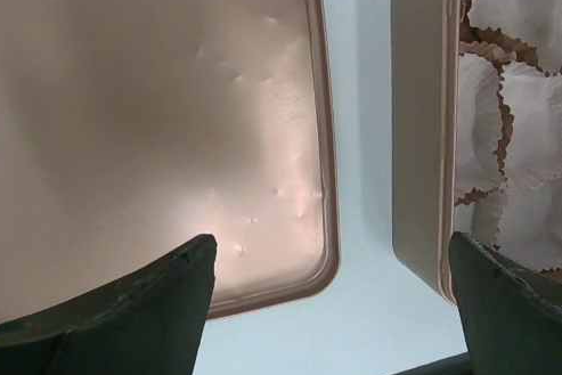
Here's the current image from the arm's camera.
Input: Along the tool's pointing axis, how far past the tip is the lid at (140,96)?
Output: 86 millimetres.
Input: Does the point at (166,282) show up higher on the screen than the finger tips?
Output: No.
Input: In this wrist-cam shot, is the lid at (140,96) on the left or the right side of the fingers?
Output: That's left.
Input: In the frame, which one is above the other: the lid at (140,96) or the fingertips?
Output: The lid at (140,96) appears above the fingertips in the frame.
